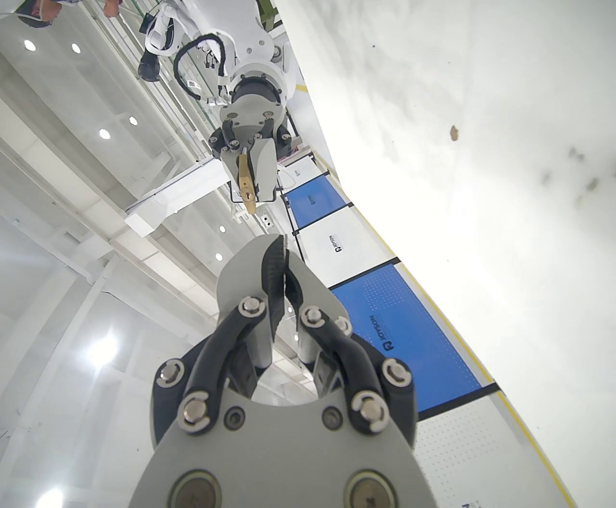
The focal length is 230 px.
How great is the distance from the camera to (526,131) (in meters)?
0.131

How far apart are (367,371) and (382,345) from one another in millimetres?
2342

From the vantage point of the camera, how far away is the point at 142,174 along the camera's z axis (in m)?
5.028

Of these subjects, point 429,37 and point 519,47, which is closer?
point 519,47

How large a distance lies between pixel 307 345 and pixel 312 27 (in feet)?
1.721

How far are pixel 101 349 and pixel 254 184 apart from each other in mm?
4441

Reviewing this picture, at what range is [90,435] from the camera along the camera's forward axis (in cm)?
281.5

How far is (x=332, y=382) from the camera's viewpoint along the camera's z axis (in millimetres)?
78

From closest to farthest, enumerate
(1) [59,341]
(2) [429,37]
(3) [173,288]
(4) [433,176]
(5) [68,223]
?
(2) [429,37] < (4) [433,176] < (1) [59,341] < (5) [68,223] < (3) [173,288]

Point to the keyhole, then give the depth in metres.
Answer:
(248, 196), 0.208 metres

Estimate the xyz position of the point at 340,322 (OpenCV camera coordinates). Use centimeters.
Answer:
(1.9, 2.6, 9.0)

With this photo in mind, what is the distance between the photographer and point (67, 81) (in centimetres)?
370.8

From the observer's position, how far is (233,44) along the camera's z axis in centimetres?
27.3

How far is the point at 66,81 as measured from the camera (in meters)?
3.701

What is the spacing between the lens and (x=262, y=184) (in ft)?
0.715

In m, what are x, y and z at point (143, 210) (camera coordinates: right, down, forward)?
(-2.649, -0.823, 4.054)

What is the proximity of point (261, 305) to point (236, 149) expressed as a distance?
0.619ft

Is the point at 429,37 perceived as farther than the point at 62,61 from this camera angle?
No
